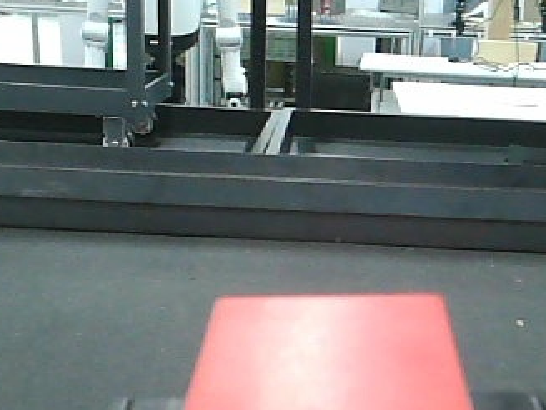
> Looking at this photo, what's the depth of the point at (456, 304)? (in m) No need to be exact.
0.84
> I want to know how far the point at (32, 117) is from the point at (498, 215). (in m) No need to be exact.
1.12
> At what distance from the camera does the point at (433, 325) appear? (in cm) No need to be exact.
10
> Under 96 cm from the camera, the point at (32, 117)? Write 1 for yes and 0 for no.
0
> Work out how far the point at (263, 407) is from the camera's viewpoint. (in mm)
87
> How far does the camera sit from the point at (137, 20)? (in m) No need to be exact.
1.65
